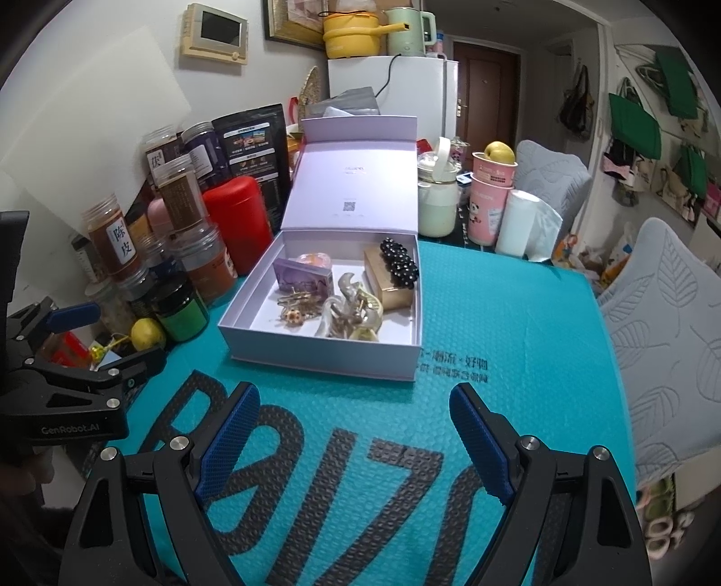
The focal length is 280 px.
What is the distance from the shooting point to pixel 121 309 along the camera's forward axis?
0.324 m

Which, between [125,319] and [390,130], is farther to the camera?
[390,130]

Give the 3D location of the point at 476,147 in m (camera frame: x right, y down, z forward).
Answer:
(1.645, -2.167, 3.034)

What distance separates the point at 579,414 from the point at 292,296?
394 mm

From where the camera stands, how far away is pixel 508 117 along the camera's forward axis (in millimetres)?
2589

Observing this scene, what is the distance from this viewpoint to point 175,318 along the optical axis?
31.6 cm

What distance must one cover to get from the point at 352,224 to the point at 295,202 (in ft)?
0.378

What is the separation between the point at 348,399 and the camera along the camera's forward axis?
0.278m

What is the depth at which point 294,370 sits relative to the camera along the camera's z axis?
12.04 inches

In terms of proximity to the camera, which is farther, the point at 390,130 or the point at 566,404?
the point at 390,130

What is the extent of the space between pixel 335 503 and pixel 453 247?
0.438 m

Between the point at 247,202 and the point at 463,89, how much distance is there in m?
3.715

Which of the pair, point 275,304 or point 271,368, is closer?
point 271,368

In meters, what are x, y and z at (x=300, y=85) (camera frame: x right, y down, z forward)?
(-0.205, -0.848, 0.795)

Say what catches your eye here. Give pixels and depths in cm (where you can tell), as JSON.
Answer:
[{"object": "teal mat", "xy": [495, 341], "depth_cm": 32.0}, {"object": "yellow pot", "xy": [354, 34]}, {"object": "white fridge", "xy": [392, 95], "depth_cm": 82.8}]

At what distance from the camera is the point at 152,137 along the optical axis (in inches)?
11.16

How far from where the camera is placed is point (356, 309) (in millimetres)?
312

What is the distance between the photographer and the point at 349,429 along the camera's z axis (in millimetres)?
253
